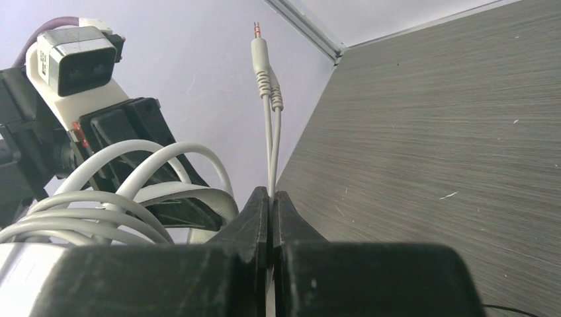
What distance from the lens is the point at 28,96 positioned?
0.243 m

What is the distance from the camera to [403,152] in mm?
478

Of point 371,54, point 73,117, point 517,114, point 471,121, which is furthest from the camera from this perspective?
point 371,54

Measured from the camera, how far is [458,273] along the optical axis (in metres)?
0.032

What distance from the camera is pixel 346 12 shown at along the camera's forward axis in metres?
0.691

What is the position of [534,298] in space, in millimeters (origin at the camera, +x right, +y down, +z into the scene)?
(251, 133, 277)

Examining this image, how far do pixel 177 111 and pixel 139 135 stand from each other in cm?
48.9

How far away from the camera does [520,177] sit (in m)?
0.330

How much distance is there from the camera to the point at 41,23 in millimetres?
555

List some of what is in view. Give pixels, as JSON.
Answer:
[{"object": "thin white cable", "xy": [270, 131]}]

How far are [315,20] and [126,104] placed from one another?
68.5 centimetres

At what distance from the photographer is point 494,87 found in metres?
0.403

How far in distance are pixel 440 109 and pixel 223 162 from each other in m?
0.517

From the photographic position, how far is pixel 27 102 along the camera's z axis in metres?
0.246

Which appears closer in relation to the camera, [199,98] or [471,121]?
[471,121]

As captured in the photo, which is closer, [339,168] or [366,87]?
[339,168]

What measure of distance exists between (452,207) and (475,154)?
8.0cm

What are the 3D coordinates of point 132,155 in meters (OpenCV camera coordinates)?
(-0.108, -0.005, 0.213)
